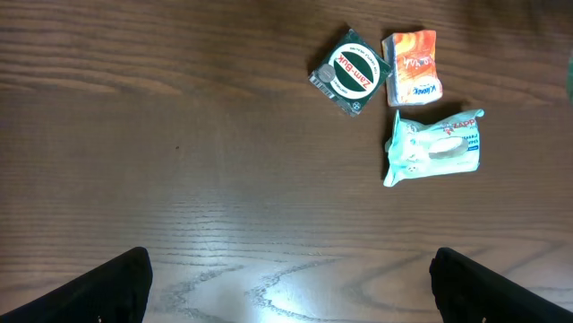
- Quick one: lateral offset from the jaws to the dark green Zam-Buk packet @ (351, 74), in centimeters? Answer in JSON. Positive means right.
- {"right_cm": 6.4}
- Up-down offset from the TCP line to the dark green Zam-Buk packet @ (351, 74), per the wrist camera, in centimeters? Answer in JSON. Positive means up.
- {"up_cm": 2.1}
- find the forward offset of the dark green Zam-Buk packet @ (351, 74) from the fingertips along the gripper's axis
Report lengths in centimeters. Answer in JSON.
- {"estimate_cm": 23.5}
